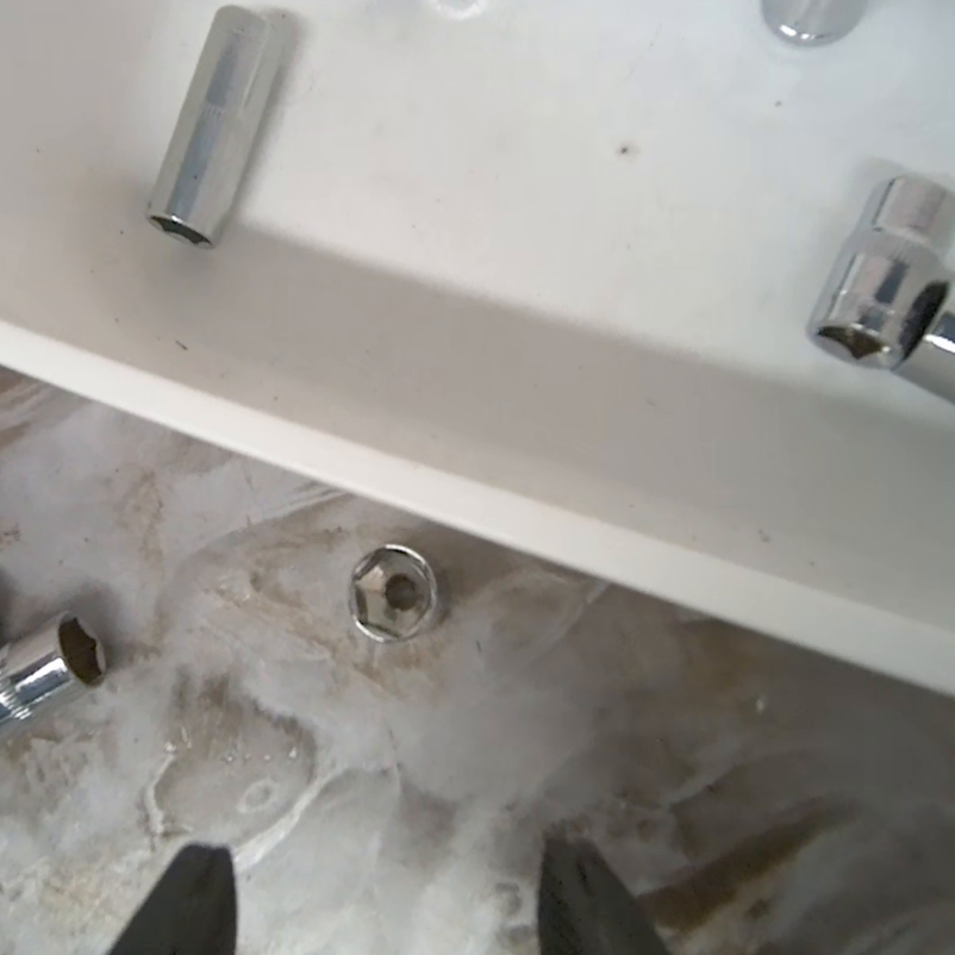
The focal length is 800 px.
Any idea how wide the mid-frame upright socket is?
(a) 3.5cm
(b) 1.9cm
Answer: b
How much distance separates the camera from the mid-frame upright socket?
(a) 3.8cm
(b) 1.8cm
(c) 16.6cm
(d) 8.0cm
Answer: c
